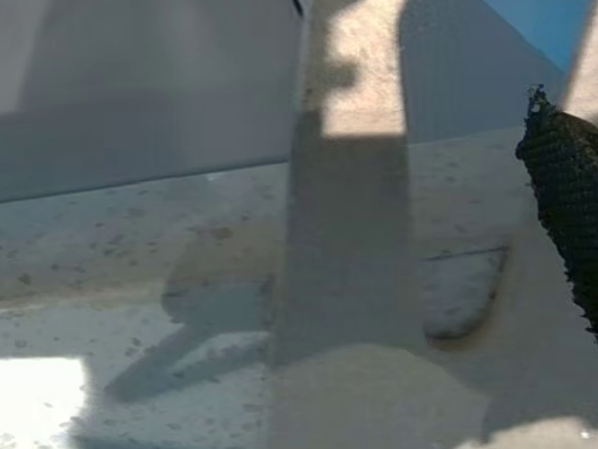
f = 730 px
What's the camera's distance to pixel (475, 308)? The depth is 16.7 cm.
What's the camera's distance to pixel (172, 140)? The depth is 23.8 cm.
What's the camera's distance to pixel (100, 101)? The depth is 26.4 cm.
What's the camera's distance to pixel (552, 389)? The depth is 18.7 cm.
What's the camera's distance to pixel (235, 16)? The depth is 32.2 cm.
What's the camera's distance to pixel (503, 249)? The depth is 15.8 cm.
